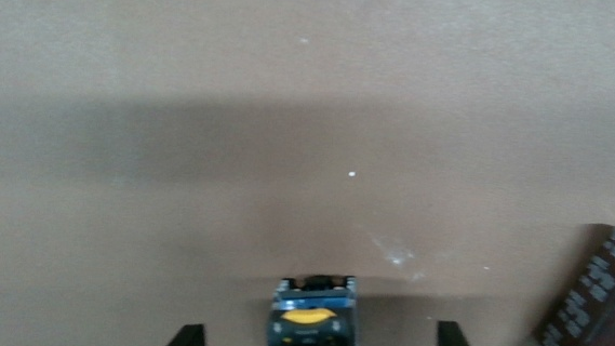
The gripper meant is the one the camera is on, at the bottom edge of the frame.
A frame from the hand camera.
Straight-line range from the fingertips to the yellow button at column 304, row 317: 3.9cm.
